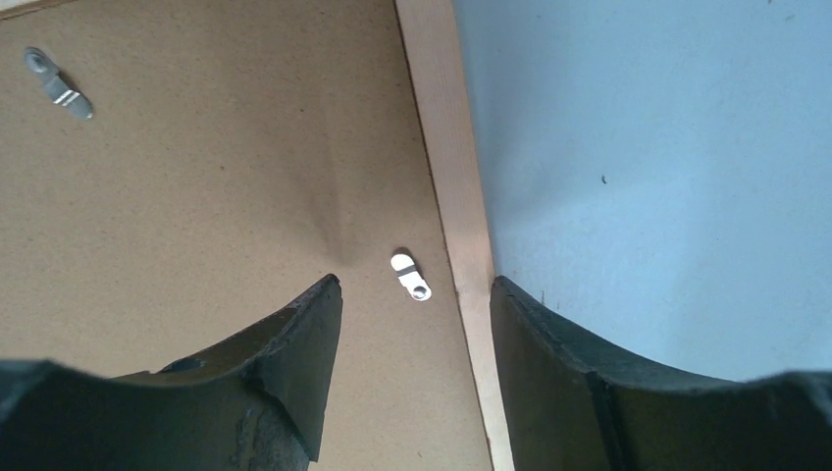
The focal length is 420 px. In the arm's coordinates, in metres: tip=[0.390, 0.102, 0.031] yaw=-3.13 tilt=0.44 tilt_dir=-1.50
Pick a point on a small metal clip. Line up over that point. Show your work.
Small metal clip: pixel (411, 280)
Going straight down, the gripper lands at: (416, 262)
Gap right in the image ≈ -0.002 m
Gap up in the image ≈ -0.008 m
Image right, in the arm's axes = (cos(yaw), sin(yaw)) = (cos(-3.13), sin(-3.13)) = (-1.000, -0.012)
Image up, in the arm's axes = (-sin(yaw), cos(yaw)) = (0.012, -1.000)
Move = gap right × image right + gap up × image up = -0.002 × (-1.000, -0.012) + (-0.008) × (0.012, -1.000) = (0.002, 0.008) m
New position = tip + move = (0.390, 0.102) + (0.002, 0.008) = (0.392, 0.110) m
Distance to move = √(0.002² + 0.008²) = 0.008 m
Lined up before moving (within 0.02 m)? 0.008 < 0.02, so yes
